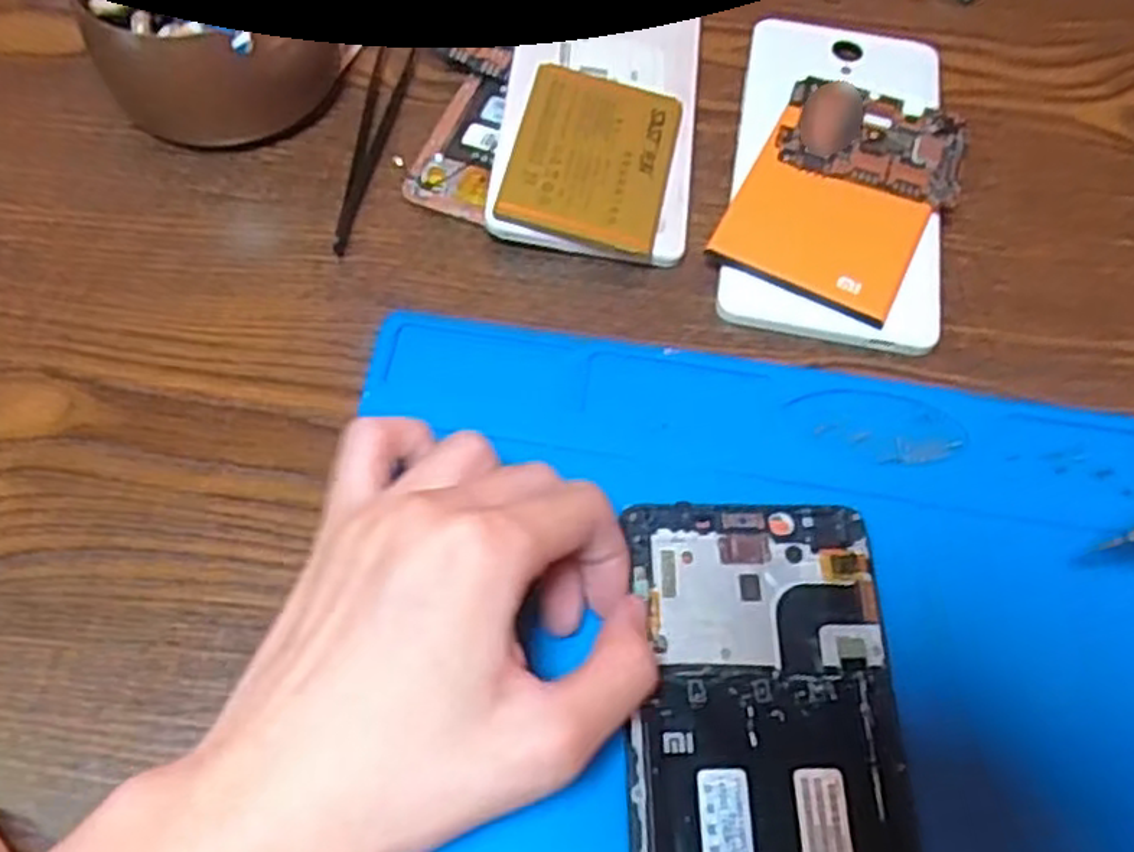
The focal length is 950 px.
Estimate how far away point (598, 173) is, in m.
0.340
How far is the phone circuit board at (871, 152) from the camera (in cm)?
35.2
